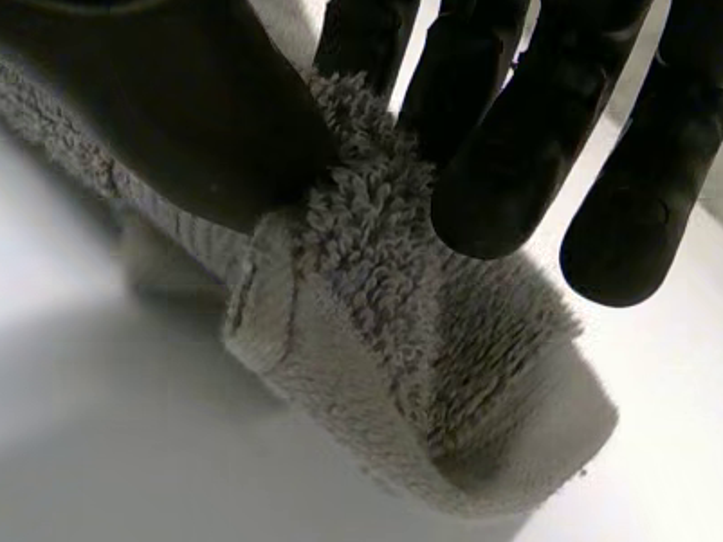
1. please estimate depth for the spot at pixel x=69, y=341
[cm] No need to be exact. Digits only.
14
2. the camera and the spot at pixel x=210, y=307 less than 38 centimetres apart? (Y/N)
Y
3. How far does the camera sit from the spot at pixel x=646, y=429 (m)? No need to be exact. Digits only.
0.25
